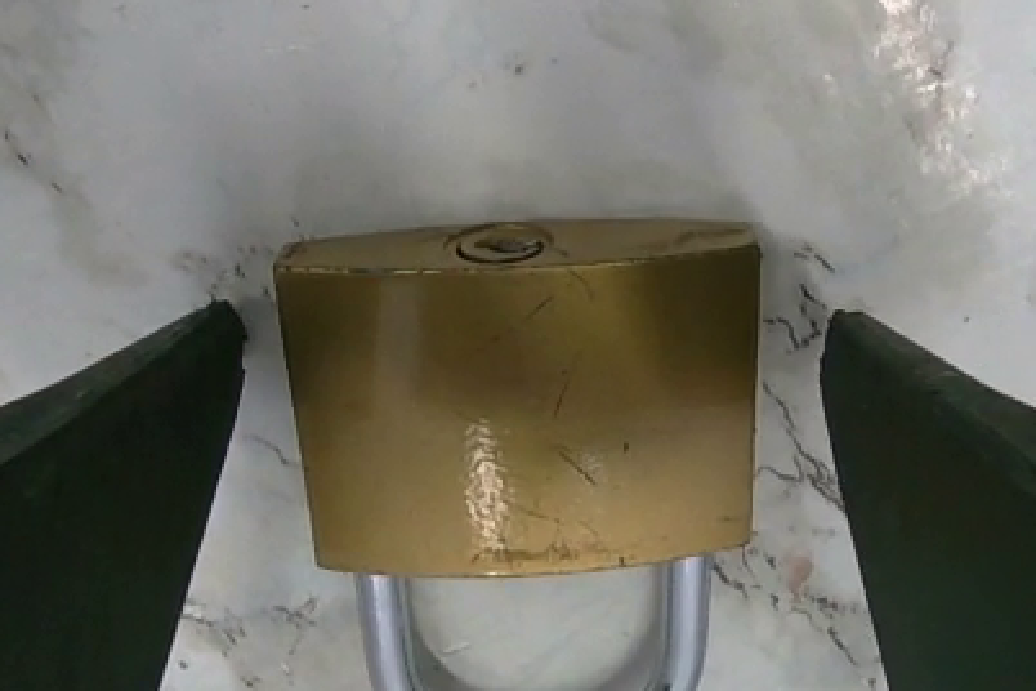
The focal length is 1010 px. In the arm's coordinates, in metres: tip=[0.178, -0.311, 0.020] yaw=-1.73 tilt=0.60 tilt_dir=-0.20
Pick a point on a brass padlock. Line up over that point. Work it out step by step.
Brass padlock: pixel (524, 395)
Going straight down, the gripper lands at: (530, 340)
Gap right in the picture ≈ -0.001 m
Gap up in the picture ≈ 0.000 m
Picture right, in the arm's axes = (cos(yaw), sin(yaw)) = (cos(-1.73), sin(-1.73)) = (-0.159, -0.987)
Picture up, in the arm's axes = (-sin(yaw), cos(yaw)) = (0.987, -0.159)
Move = gap right * picture right + gap up * picture up = -0.001 * (-0.159, -0.987) + 0.000 * (0.987, -0.159) = (0.000, 0.001) m
Goal = tip + move = (0.178, -0.311) + (0.000, 0.001) = (0.178, -0.310) m
Distance to move = sqrt(0.000^2 + 0.001^2) = 0.001 m
Already lined up (within 0.02 m)? 0.001 < 0.02, so yes
